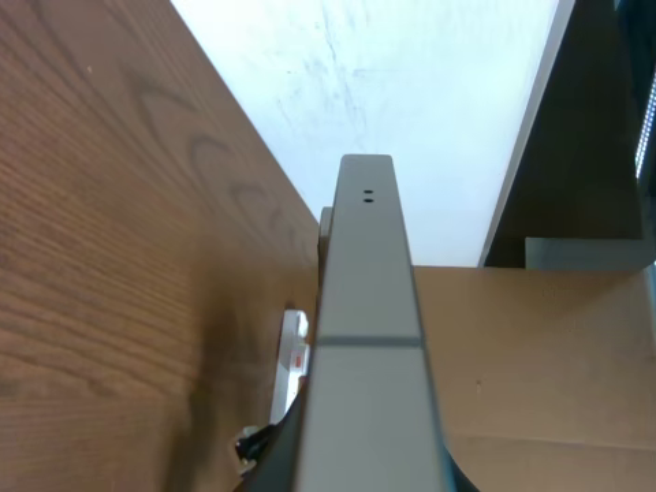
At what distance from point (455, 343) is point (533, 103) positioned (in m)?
0.728

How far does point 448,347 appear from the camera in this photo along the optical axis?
110.2cm

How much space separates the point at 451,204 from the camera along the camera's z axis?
2.683 feet

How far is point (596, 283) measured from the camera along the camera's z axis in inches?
41.35

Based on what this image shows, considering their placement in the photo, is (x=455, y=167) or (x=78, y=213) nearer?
(x=78, y=213)

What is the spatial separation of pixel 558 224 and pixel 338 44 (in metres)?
0.809

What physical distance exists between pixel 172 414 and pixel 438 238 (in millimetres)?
702

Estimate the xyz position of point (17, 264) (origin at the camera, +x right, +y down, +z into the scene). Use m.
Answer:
(-0.191, 0.011, 0.292)

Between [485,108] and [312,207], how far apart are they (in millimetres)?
450

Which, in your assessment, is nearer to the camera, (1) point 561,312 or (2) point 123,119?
(2) point 123,119

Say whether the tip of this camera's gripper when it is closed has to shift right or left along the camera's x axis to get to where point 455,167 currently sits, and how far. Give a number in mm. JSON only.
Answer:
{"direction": "right", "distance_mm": 194}

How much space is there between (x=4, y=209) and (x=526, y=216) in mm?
1006

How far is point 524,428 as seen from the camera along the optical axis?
0.990 m

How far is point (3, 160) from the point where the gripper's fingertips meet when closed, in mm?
287

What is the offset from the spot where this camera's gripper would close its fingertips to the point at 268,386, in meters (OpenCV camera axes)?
(-0.101, 0.190, 0.626)

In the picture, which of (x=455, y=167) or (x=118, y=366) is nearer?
(x=118, y=366)

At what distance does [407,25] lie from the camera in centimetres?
42.4

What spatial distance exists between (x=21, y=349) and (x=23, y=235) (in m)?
0.071

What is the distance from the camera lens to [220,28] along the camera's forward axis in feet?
1.525

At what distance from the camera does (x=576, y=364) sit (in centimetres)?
100.1

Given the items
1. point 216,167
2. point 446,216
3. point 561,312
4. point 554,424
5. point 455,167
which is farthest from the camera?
point 561,312

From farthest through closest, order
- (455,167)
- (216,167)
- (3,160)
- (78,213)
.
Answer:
(455,167) > (216,167) > (78,213) > (3,160)

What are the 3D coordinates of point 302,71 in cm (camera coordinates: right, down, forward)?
(-2.8, -20.0, 51.3)

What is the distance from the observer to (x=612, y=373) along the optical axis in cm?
97.0

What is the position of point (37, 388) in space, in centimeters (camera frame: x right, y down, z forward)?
(-19.0, 9.4, 30.9)

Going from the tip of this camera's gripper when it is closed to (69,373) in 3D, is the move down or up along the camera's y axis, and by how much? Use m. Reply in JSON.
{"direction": "down", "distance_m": 0.058}

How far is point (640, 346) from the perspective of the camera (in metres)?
0.970
